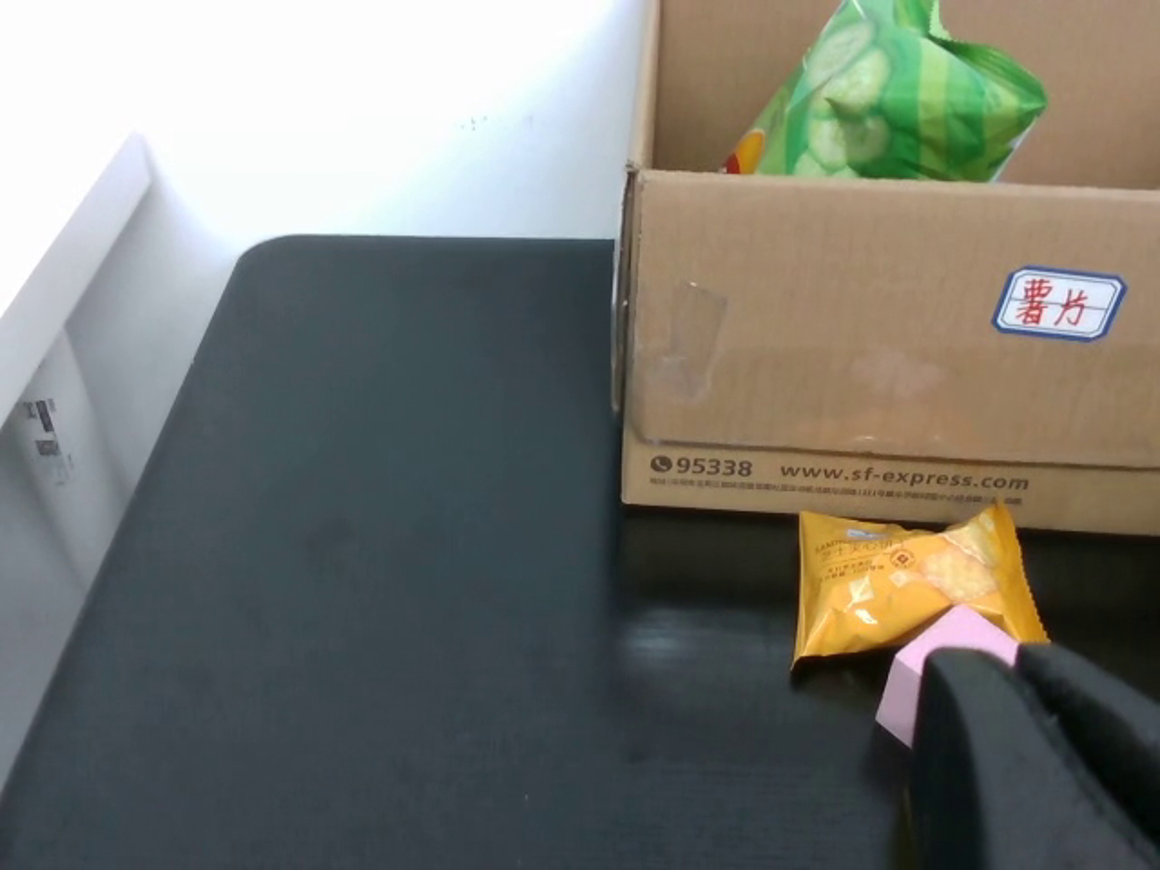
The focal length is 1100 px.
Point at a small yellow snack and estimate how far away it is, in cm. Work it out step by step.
Location: (905, 577)
Endpoints: (799, 590), (1022, 565)
Apparent size = sqrt((1022 - 799)**2 + (590 - 565)**2) = 224 px
Physical size ~ 8.3 cm
Depth = focal length * physical size / apparent size = 1100 * 8.3 / 224 = 40.8 cm
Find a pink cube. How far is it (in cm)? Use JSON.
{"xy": [965, 629], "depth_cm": 38.1}
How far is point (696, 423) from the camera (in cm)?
42.5
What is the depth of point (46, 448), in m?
0.616
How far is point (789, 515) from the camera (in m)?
0.470
